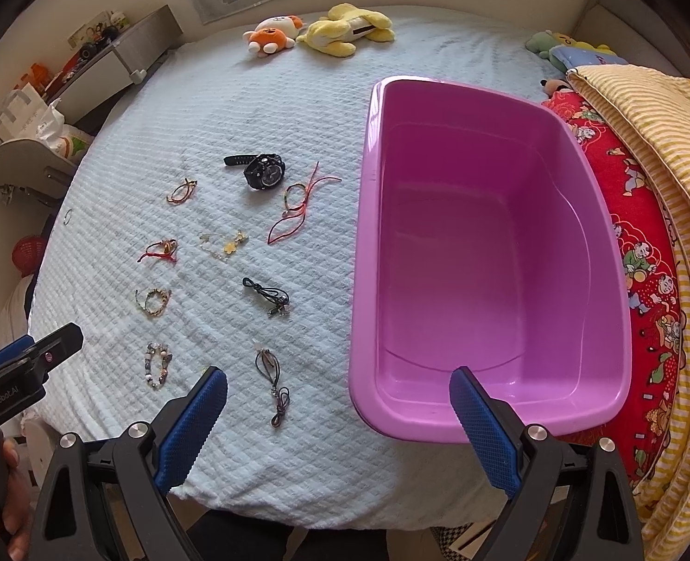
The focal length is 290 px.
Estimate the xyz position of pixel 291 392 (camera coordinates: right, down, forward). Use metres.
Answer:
(-0.068, 0.143, 0.341)

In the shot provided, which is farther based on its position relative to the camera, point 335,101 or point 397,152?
point 335,101

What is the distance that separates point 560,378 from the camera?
23.1 centimetres

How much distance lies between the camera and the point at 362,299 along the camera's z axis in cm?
18.2

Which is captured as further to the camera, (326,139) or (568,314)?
(326,139)

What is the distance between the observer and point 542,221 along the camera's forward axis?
0.307m

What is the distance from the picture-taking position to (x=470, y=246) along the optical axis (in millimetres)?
381

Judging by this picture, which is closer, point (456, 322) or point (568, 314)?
point (568, 314)

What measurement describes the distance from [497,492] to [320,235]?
1.468 feet

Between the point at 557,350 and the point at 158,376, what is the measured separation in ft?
1.808

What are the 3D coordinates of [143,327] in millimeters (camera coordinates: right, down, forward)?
(-337, 73, 386)

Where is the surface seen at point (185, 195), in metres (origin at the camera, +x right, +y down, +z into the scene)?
(-0.300, -0.166, 0.462)

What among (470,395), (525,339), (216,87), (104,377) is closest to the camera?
(470,395)

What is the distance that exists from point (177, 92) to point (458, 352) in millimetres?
981

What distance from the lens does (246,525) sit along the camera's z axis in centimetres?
29.6

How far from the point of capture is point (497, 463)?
6.5 cm

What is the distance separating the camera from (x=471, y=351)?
13.20 inches

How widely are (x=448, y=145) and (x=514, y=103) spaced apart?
11.4cm

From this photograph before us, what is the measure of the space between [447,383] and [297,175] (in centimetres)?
38.6

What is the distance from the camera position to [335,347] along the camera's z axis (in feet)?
1.153

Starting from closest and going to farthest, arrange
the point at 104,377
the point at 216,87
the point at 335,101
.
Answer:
1. the point at 104,377
2. the point at 335,101
3. the point at 216,87

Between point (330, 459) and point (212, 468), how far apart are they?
6.92 inches

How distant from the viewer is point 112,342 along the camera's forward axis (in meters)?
0.379
